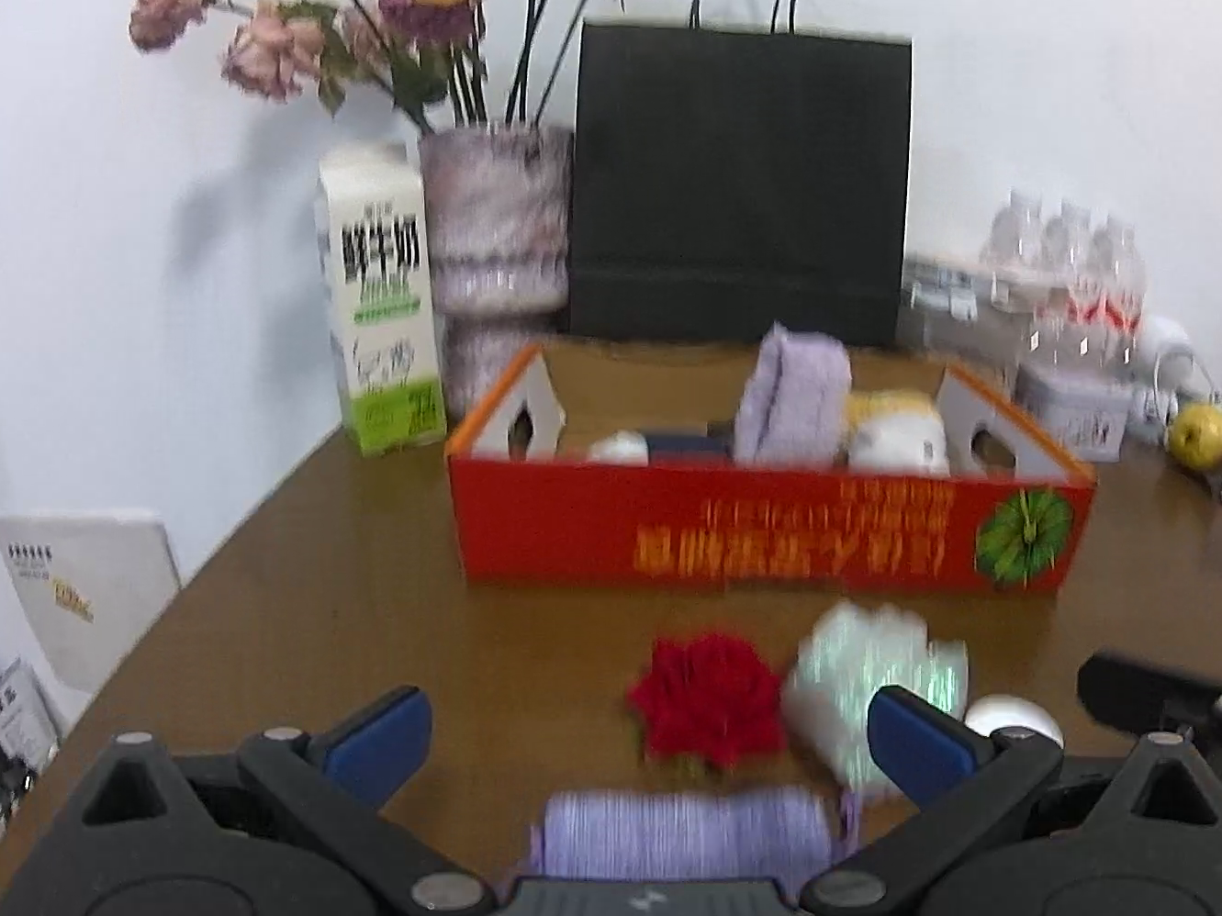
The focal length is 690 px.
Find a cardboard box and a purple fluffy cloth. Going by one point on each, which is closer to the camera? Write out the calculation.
Cardboard box: pixel (540, 514), depth: about 31.5 cm
Purple fluffy cloth: pixel (790, 418), depth: about 39.5 cm
Compare the depths: 31.5 < 39.5
Answer: cardboard box
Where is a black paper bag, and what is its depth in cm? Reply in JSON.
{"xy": [738, 166], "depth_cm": 45.8}
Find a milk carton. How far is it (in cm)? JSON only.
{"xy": [371, 195], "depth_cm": 41.5}
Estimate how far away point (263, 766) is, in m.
0.080
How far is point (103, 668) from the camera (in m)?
0.827
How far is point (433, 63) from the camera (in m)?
0.395
